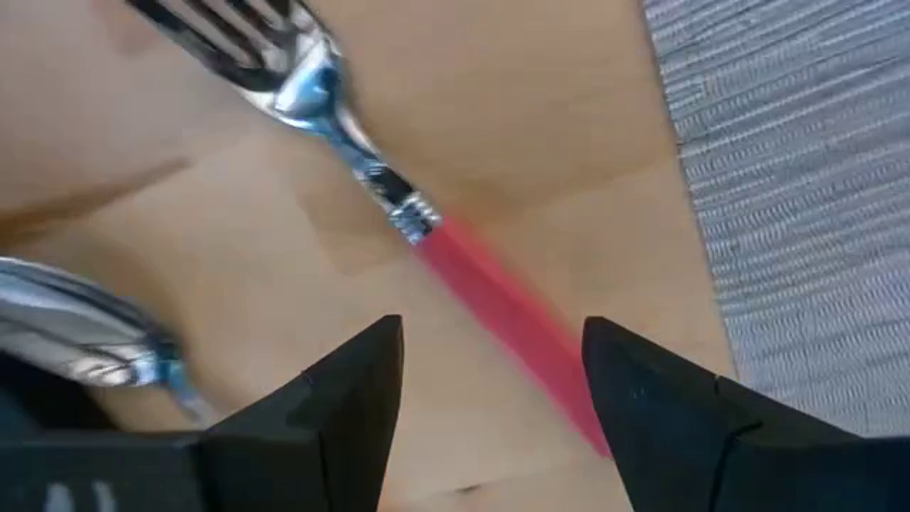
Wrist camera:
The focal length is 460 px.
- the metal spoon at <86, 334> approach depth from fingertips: 0.040 metres
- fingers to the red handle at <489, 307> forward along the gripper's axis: 0.037 metres
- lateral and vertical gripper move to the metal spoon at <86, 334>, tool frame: 0.137 metres to the left, 0.021 metres down
